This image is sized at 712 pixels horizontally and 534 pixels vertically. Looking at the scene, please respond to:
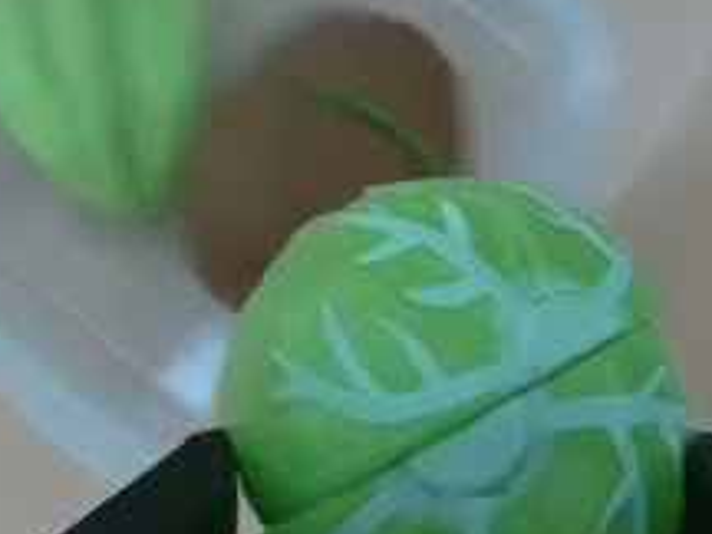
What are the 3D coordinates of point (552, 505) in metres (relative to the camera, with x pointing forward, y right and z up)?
(0.092, 0.017, -0.021)

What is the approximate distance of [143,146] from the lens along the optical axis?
0.650ft

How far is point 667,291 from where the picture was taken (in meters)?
0.232

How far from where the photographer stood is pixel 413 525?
9.1 centimetres

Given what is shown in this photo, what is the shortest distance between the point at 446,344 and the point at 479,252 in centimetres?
1.1

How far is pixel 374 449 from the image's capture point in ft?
0.302

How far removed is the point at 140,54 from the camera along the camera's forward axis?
0.683 ft

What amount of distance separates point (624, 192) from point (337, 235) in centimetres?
14.9

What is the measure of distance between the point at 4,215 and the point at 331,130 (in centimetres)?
8.9

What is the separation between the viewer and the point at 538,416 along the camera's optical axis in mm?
93

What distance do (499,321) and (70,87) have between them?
0.425 feet

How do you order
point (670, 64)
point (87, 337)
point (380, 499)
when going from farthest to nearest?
point (670, 64), point (87, 337), point (380, 499)

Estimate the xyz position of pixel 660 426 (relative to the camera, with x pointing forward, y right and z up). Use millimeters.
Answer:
(99, 29, -15)

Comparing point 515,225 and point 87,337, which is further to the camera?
point 87,337

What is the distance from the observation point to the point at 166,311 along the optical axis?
9.10 inches

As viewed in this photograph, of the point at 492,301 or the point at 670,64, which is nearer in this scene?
the point at 492,301

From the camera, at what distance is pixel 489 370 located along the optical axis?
9.4 centimetres

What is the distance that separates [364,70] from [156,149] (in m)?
0.041

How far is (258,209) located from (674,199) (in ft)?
0.330

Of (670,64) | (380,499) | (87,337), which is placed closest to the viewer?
(380,499)

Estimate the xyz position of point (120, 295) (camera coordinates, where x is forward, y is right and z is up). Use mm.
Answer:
(233, -51, -6)

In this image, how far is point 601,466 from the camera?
0.094 m
